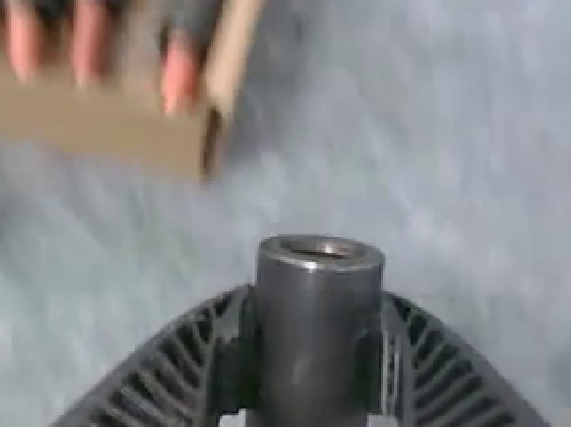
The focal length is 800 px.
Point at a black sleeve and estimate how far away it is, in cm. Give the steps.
Location: (312, 408)
Edge pixels: (260, 365), (379, 372)
Size in pixels = √((379 − 260)² + (372 − 365)²) = 119 px
Physical size ≈ 1.8 cm
Depth = focal length × physical size ÷ size in pixels = 800 × 1.8 ÷ 119 = 12.1 cm
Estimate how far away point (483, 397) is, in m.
0.101
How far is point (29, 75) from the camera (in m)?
0.200
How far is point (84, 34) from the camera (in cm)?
22.6
